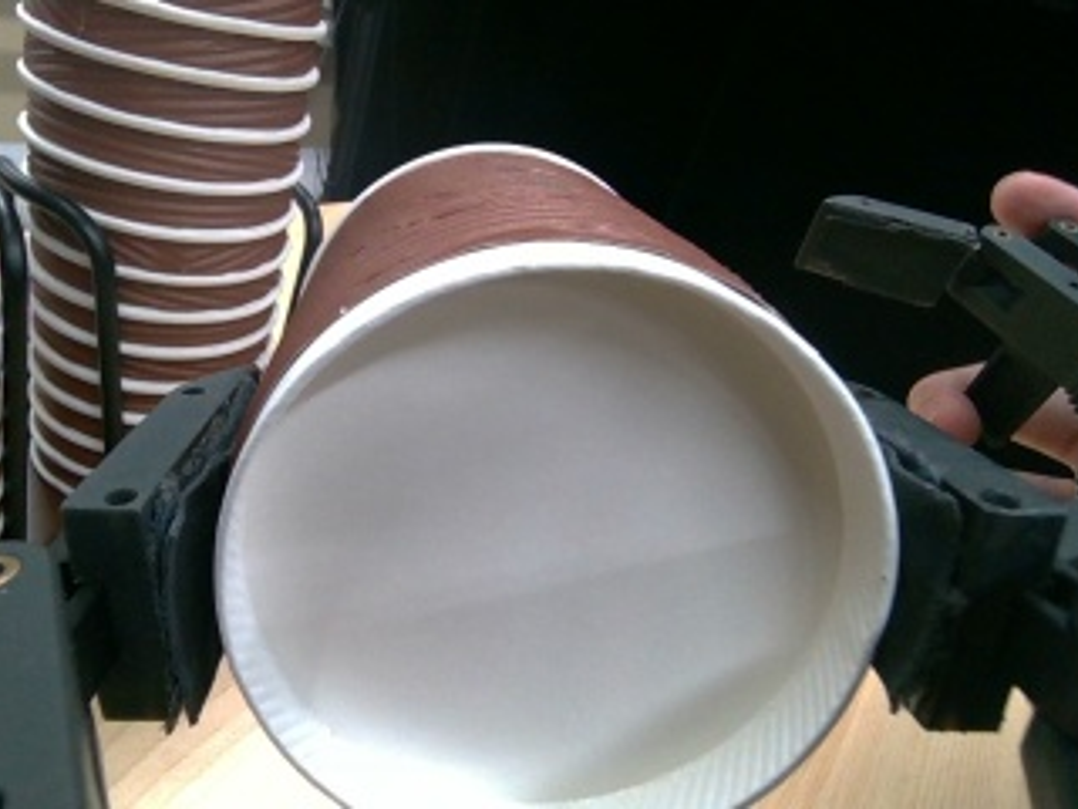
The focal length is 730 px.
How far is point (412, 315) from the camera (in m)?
0.07
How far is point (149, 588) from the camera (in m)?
0.07
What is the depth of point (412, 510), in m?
0.08
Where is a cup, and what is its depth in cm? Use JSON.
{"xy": [557, 547], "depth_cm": 7.7}
